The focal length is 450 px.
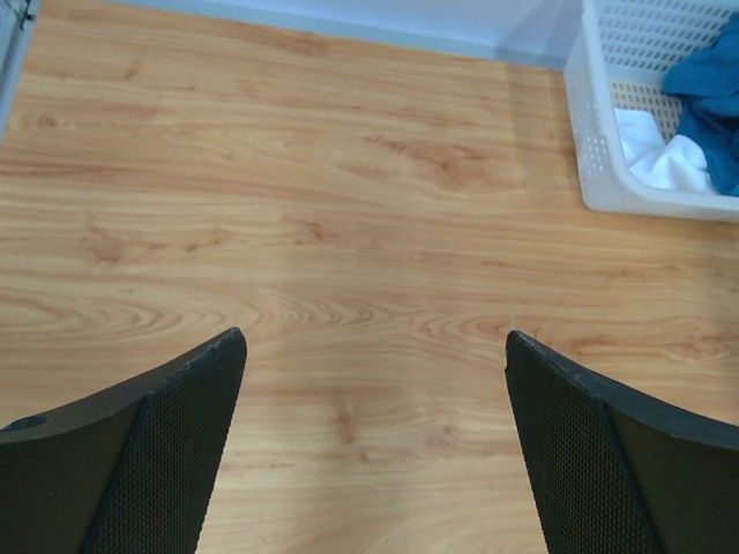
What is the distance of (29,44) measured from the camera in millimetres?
435

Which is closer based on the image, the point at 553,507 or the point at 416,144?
the point at 553,507

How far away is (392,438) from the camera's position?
1.287 ft

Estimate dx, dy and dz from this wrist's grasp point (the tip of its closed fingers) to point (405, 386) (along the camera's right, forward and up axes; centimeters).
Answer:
(2.7, 25.8, -7.5)

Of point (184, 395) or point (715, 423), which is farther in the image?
point (184, 395)

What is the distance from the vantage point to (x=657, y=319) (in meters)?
0.476

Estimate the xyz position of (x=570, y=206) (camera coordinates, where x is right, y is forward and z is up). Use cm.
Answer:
(21.4, 49.6, 8.2)

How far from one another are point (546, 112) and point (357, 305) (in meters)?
0.330

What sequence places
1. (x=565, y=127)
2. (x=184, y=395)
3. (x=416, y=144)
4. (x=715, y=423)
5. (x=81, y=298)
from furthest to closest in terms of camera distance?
1. (x=565, y=127)
2. (x=416, y=144)
3. (x=81, y=298)
4. (x=184, y=395)
5. (x=715, y=423)

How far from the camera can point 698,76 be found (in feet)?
1.718

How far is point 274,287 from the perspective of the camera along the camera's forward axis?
411 mm

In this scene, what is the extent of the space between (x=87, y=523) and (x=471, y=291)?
0.402 m

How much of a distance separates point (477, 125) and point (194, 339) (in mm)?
371

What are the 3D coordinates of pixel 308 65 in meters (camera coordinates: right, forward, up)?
(-0.074, 0.487, 0.234)

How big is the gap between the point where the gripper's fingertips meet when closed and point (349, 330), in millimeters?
266

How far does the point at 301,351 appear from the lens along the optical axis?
0.399 metres

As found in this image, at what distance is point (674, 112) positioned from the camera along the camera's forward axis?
1.825 ft

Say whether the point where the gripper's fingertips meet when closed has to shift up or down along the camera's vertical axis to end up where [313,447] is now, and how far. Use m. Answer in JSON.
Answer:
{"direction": "down", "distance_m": 0.120}

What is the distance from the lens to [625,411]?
0.080m

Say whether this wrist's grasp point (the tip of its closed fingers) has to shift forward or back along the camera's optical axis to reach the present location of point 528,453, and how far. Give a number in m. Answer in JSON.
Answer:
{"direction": "back", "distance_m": 0.024}

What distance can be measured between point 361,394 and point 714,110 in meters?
0.512

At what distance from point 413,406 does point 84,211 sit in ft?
1.123

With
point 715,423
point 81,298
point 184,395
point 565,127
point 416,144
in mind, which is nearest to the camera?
point 715,423

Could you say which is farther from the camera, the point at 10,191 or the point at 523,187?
the point at 523,187

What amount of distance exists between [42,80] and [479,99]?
1.470ft

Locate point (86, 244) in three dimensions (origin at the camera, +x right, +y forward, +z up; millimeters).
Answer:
(-256, 391, 32)

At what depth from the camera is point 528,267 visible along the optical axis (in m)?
0.465
